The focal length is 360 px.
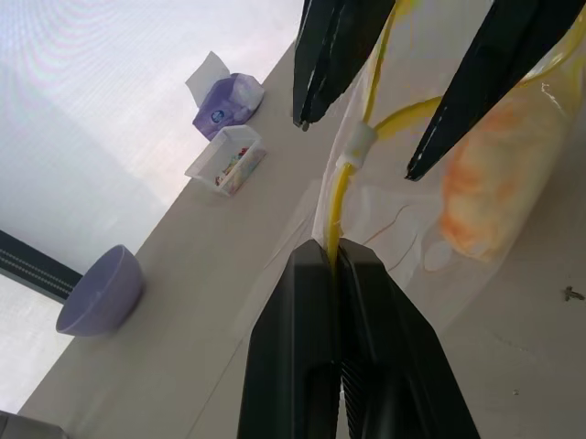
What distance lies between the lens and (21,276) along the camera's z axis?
0.682 m

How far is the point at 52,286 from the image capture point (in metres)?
0.712

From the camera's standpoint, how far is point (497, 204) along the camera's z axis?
0.597 feet

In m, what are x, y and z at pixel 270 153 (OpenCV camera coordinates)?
(-0.030, -0.091, 0.491)

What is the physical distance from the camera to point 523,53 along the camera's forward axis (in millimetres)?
72

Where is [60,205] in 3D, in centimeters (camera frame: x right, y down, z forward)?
(-47.7, -3.1, 73.5)

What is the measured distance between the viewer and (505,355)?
167 mm

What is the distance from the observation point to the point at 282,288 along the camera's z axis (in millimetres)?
71

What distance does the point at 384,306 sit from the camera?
66 millimetres

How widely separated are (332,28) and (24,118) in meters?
0.805

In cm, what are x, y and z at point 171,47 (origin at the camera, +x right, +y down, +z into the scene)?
(-27.2, -39.0, 80.4)

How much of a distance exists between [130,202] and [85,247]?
13.3 cm

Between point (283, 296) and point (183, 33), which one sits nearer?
point (283, 296)

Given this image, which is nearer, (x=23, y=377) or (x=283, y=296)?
(x=283, y=296)

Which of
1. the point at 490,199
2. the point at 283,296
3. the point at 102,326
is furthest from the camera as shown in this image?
the point at 102,326

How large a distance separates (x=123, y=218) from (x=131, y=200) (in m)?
0.043

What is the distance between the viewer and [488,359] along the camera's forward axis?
170mm

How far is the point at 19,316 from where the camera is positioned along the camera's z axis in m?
0.694

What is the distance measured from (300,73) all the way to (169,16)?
86.3 centimetres

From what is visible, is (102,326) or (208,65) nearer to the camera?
(102,326)

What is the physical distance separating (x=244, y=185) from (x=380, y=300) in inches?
16.78

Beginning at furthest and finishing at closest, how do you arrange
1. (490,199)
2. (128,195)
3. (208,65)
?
(128,195) > (208,65) > (490,199)

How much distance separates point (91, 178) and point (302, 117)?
2.614 feet
